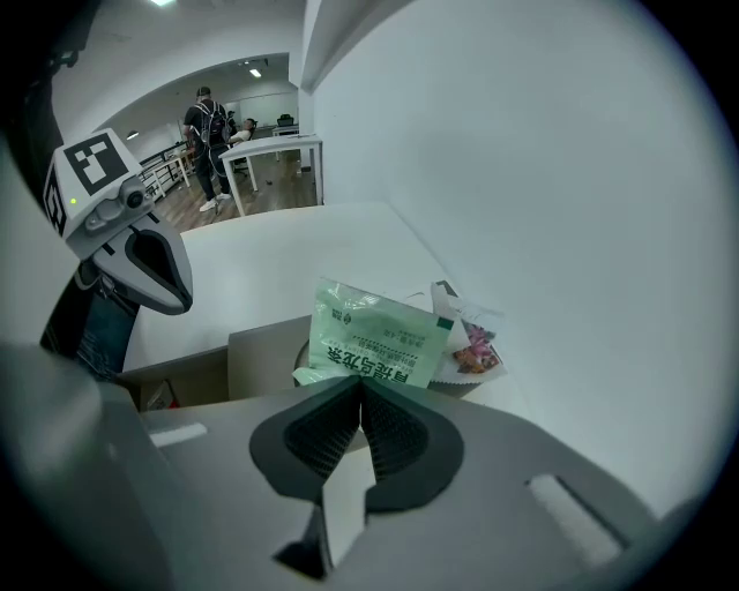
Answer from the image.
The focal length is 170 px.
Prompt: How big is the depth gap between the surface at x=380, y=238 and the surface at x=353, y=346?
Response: 23.2 centimetres

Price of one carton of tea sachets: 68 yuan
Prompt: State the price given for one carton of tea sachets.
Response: 68 yuan

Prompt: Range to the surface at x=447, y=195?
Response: 27.0 centimetres

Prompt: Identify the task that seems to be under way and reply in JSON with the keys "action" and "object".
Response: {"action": "picking up or placing with a gripper", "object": "green packet"}

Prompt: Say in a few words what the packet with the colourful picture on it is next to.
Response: The green packet and the white wall

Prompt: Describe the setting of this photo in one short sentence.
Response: It is an indoor room with white walls, white tables and a wood-look floor.

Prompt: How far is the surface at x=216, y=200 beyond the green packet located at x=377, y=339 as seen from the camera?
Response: 189.3 centimetres

